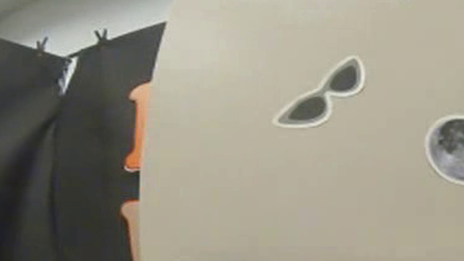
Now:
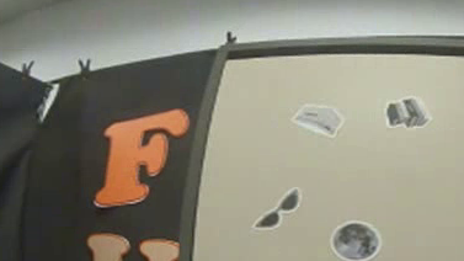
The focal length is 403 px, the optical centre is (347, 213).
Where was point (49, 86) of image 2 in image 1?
[67, 60]
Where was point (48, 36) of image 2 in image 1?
[64, 12]
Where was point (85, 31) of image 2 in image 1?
[102, 4]
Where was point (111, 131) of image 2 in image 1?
[136, 94]
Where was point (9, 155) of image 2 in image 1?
[32, 132]
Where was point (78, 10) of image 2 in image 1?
out of view
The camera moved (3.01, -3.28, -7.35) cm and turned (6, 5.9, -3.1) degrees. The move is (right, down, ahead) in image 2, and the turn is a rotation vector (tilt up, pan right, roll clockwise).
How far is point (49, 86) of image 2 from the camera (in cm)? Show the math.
Same point in image 1: (67, 60)
Lens distortion: too large to triangulate
Estimated depth ~ 112.0 cm
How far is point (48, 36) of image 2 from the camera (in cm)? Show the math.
Same point in image 1: (64, 12)
Lens distortion: too large to triangulate
Estimated depth ~ 168.6 cm
